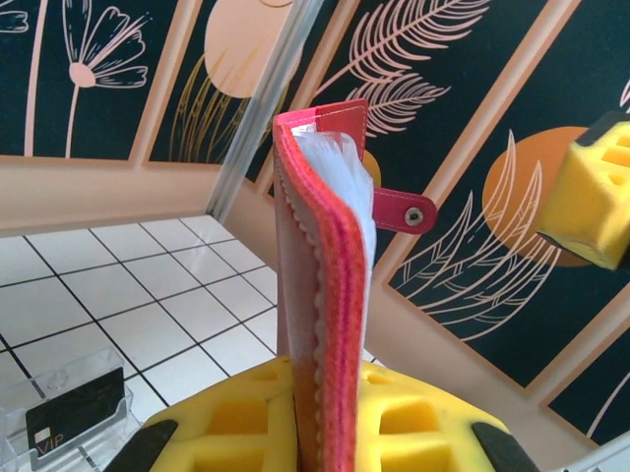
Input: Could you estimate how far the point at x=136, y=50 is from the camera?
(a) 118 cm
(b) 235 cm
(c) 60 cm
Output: (c)
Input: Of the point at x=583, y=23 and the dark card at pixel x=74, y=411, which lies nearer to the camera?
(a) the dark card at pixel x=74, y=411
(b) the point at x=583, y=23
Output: (a)
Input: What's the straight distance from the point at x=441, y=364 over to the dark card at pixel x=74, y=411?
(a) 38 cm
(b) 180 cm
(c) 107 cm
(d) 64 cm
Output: (d)
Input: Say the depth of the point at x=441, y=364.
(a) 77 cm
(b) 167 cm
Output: (a)
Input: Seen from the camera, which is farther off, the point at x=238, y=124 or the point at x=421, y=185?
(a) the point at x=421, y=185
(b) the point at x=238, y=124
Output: (b)
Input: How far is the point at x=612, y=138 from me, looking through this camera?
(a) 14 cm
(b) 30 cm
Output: (a)
